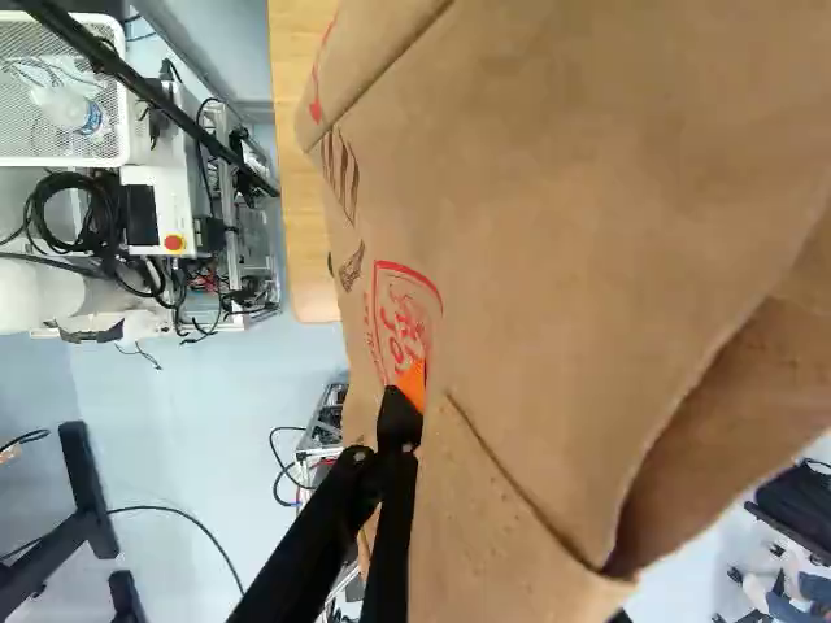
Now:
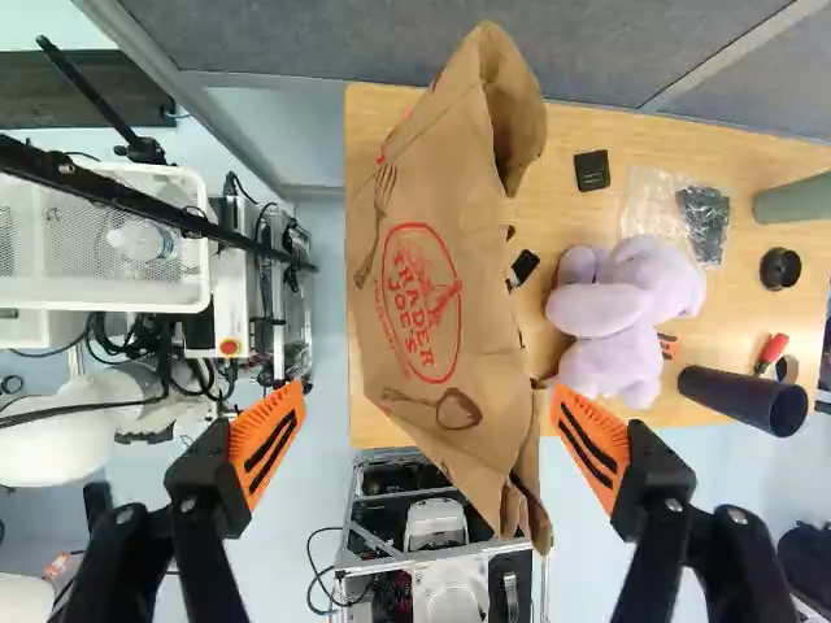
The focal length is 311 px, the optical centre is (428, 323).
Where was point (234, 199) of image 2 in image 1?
[170, 84]
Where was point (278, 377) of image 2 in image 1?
[234, 287]
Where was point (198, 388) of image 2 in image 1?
[147, 291]
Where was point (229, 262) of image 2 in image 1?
[167, 153]
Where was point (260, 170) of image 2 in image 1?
[206, 75]
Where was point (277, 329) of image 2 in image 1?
[229, 236]
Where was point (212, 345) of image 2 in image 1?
[156, 242]
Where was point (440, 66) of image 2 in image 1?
out of view
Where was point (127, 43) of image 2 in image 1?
out of view
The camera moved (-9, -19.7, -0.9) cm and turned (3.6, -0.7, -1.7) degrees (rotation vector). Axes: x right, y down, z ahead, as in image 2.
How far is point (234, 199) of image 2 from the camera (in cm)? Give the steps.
Same point in image 1: (170, 84)
Lens distortion: too large to triangulate
Depth ~ 64.7 cm
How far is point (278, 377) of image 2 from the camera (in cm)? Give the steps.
Same point in image 1: (234, 287)
Lens distortion: small
With the camera's turn undone = (234, 287) rotated by (-3.6, 0.7, 1.7) degrees = (241, 301)
Shift in y = 301 - 377 = -76 px
Pixels from centre = 301 - 323 = -22 px
Depth = (focal length * move down - pixels from centre * move ahead) / shift = (311 * (-19.7) - (-22) * (-0.9)) / (-76) = (-6126.7 - 19.8) / (-76) = -6146.5 / (-76) = 80.9 cm
